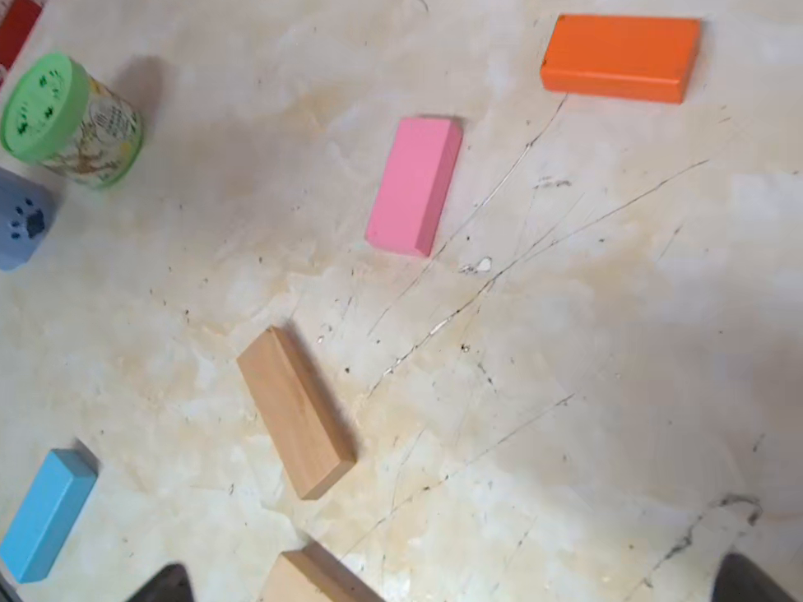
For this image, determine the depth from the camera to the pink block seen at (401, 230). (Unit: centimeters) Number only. 25.6
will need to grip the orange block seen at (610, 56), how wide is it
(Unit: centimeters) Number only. 3.3
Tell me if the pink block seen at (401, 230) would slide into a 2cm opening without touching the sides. No.
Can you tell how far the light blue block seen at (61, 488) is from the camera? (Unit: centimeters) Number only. 29.4
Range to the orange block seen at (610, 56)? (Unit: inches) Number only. 9.2
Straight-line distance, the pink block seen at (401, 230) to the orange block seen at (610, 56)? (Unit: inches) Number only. 4.5
